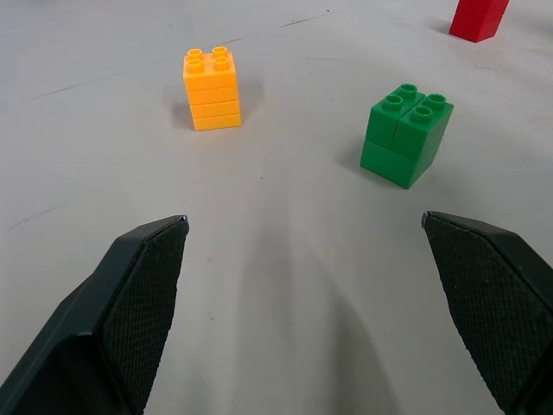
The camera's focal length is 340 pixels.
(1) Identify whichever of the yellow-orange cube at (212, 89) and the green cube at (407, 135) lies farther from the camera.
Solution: the yellow-orange cube
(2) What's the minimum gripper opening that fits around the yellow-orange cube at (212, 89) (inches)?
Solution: roughly 1.3 inches
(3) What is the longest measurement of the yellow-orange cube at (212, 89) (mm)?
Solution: roughly 50 millimetres
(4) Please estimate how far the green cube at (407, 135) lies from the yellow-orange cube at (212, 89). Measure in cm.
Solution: roughly 12.1 centimetres
